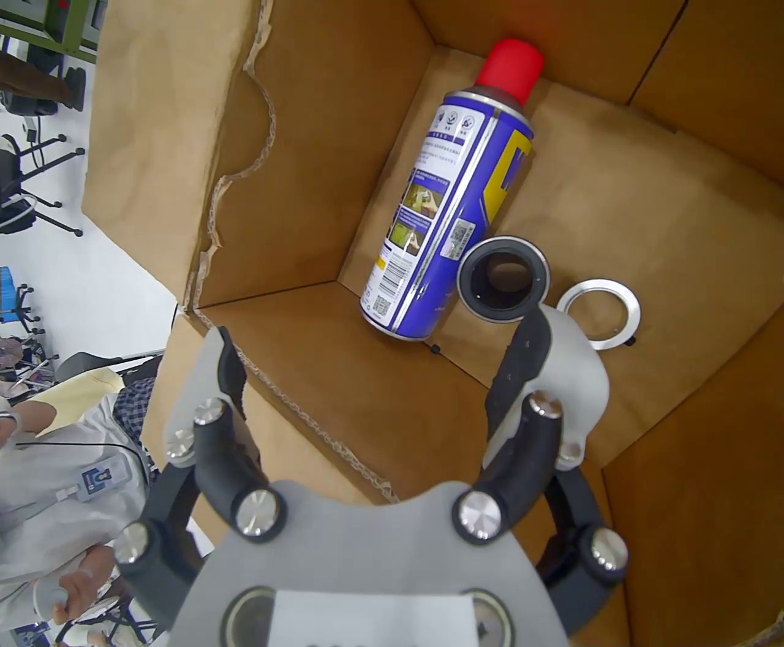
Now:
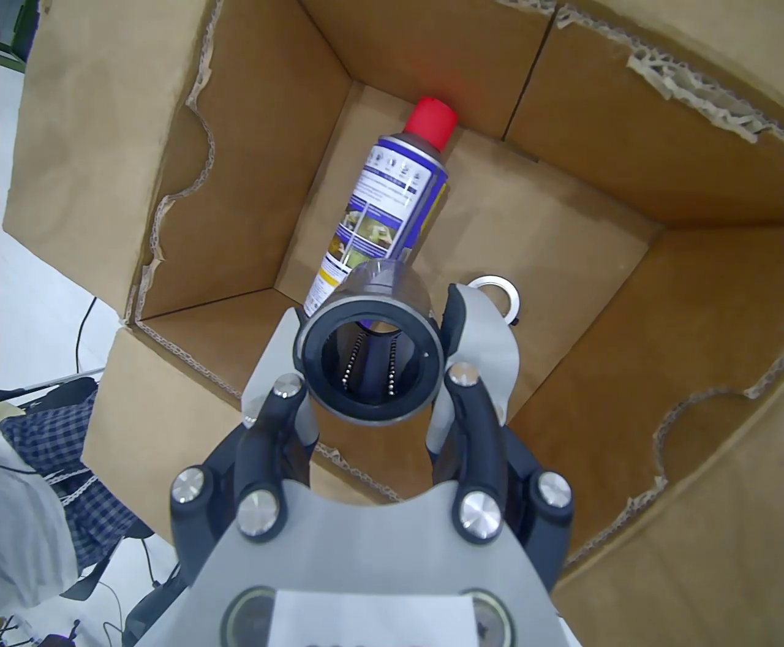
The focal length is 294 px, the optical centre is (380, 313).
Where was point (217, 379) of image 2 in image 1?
[265, 379]
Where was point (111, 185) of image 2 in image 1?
[171, 165]
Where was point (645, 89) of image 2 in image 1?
out of view
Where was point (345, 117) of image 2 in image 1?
[424, 89]
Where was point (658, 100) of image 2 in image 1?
out of view
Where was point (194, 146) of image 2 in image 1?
[253, 119]
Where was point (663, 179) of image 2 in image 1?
out of view
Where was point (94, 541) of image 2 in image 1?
hidden
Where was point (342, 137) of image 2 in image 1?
[420, 112]
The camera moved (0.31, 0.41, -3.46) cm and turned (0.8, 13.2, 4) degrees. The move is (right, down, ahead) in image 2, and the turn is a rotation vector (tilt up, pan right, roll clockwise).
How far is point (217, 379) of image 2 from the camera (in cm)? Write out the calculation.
Match in image 1: (265, 379)
Lens distortion: small
Corrected for the turn = (265, 379) rotated by (-0.8, -13.2, -4) degrees = (183, 404)
Parallax in x = 183 - 217 = -34 px
Pixels from centre = 183 - 380 = -197 px
Depth = (focal length × move right - pixels from centre × move ahead) / parallax = (294 × 0.31 - (-197) × (-3.46)) / (-34) = (91.14 - 681.62) / (-34) = -590.48 / (-34) = 17.4 cm
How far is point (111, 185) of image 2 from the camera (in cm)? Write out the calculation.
Match in image 1: (171, 165)
Lens distortion: too large to triangulate
Estimated depth ≈ 15.9 cm
